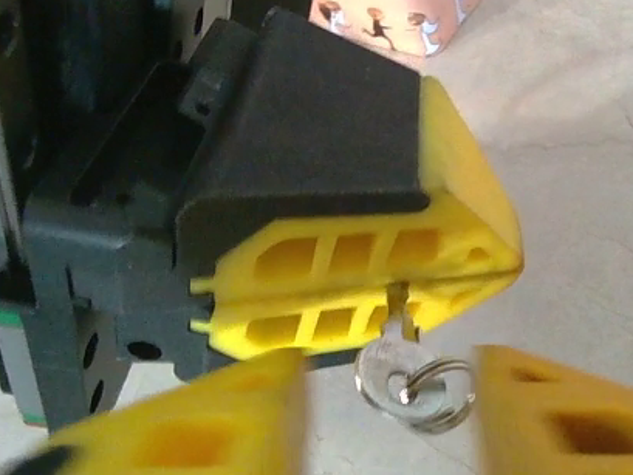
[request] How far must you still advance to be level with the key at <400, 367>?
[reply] 0.8 cm
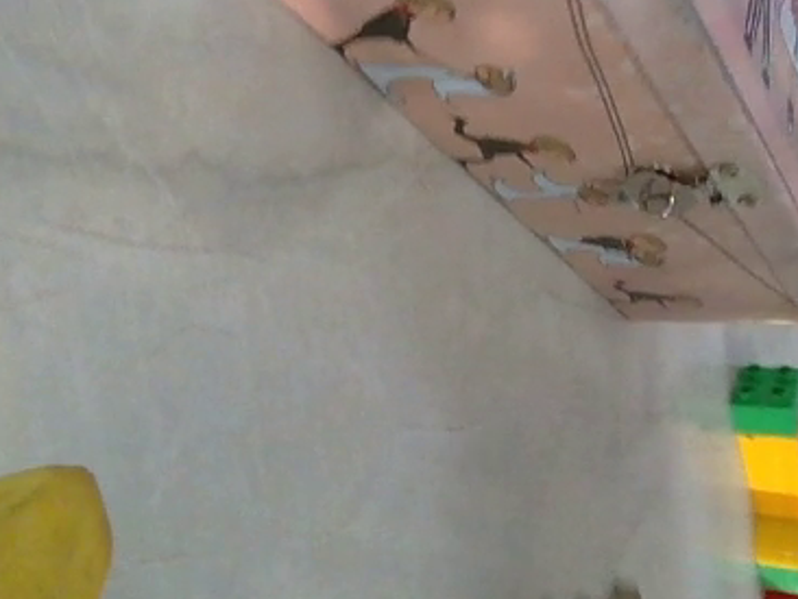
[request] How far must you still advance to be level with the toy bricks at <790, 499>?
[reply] 26.2 cm
